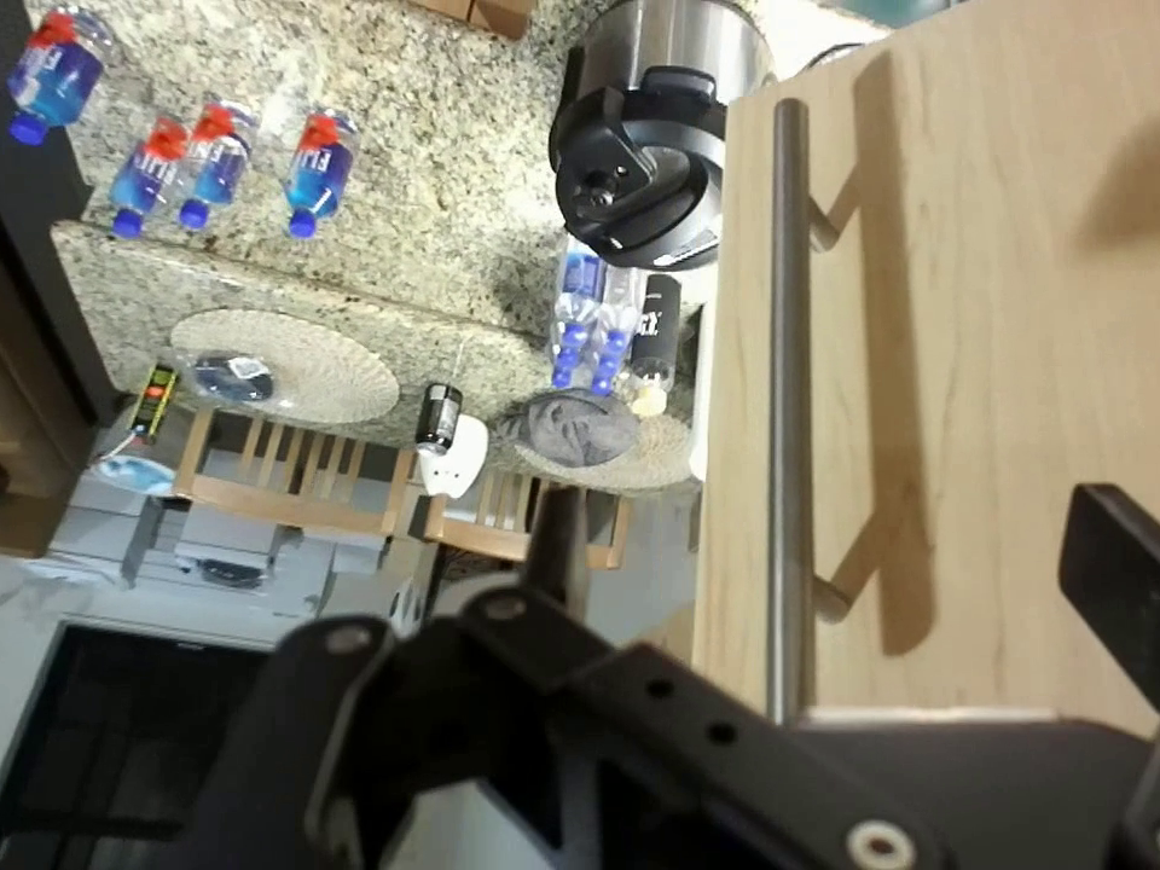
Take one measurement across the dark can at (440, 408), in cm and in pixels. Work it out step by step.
True size ~ 12.2 cm
Edge pixels: (430, 451), (446, 384)
Apparent size = sqrt((446 - 430)**2 + (451 - 384)**2) = 69 px
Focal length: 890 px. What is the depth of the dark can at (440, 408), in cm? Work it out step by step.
Depth = focal length * true size / apparent size = 890 * 12.2 / 69 = 157.4 cm
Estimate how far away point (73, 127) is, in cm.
121.2
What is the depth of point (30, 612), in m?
4.302
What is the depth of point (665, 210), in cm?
89.9
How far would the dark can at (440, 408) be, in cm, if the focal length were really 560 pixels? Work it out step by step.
Depth = focal length * true size / apparent size = 560 * 12.2 / 69 = 99.0 cm
